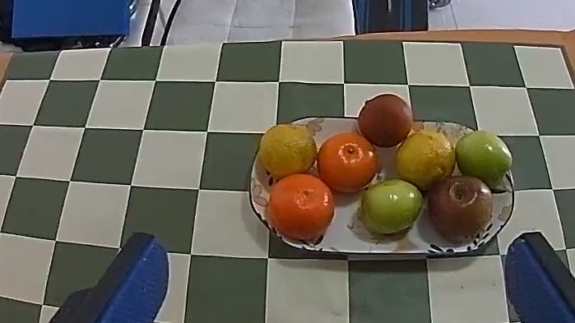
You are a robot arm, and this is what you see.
The yellow fruit at 423,163 is the destination. Which way should the dark orange at 299,210 be pushed: left or right?
right

With respect to the yellow fruit at 423,163, does the plate at 345,237 appear down or up in the frame?
down

Would a finger opening of 0.9 in be wide enough for the yellow fruit at 423,163? True or false?
false

Does the dark orange at 299,210 span less than 3 in in width? True or false?
true

In the camera's frame, what displacement brings the plate at 345,237 to where the dark orange at 299,210 is? Give left/right, up/down and forward/back. (Unit: inches)
1.7 to the left; 1.3 up; 1.3 back

